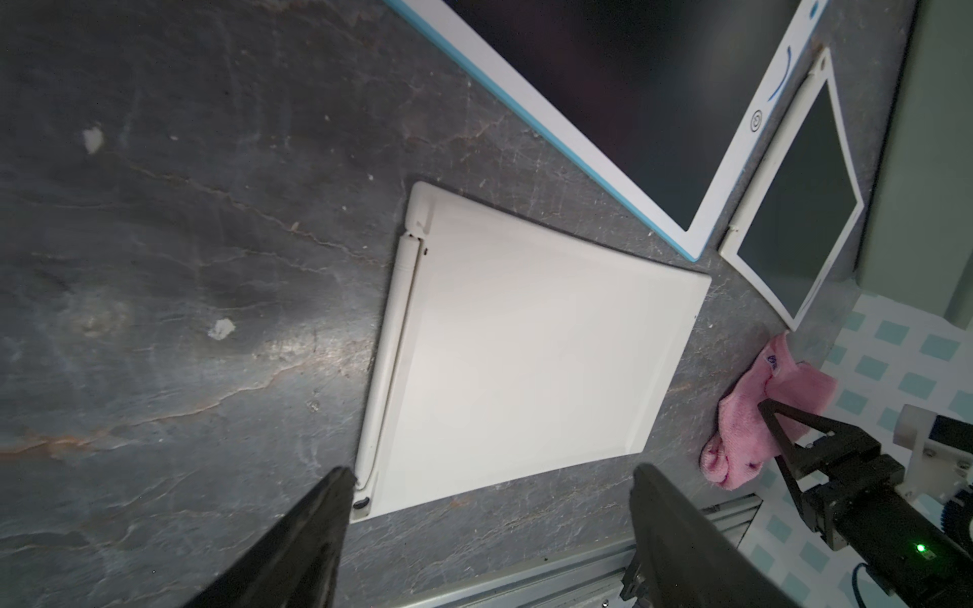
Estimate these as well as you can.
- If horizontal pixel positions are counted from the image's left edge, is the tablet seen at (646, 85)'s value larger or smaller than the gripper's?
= larger
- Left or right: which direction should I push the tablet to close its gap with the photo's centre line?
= left
